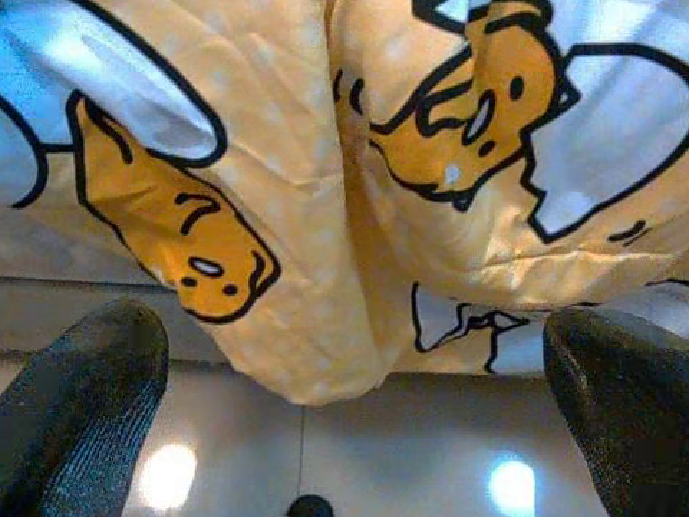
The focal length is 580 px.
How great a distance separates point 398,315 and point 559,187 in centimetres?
17.8

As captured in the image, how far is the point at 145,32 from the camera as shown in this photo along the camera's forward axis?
283 mm

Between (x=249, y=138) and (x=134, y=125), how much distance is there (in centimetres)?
6.3

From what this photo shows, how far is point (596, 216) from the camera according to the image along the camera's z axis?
35.6 centimetres

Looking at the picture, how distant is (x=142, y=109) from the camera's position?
0.984ft

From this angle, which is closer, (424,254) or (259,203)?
(259,203)

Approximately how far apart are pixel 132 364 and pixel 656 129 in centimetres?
31.2

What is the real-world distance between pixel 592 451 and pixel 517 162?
0.848 feet

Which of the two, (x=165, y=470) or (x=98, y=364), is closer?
(x=98, y=364)

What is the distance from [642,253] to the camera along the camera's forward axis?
1.278ft

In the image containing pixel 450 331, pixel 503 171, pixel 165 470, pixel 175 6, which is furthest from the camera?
pixel 165 470

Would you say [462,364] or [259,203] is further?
[462,364]

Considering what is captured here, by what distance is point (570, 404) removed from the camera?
0.097 m

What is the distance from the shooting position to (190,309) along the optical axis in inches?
15.38

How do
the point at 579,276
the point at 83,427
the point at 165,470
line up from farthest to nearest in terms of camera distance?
the point at 165,470 > the point at 579,276 > the point at 83,427

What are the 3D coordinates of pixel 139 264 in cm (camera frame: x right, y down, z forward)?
(-14.4, 0.5, 40.0)

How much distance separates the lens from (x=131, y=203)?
353 millimetres

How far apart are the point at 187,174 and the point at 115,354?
0.264m

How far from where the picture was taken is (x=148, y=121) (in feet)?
0.994

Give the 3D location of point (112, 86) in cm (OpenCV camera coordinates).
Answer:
(-12.0, -8.8, 29.5)

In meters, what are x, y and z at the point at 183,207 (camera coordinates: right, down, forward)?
(-0.100, -0.031, 0.353)

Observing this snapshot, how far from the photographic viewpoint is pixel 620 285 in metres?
0.415

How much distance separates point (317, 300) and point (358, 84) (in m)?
0.136
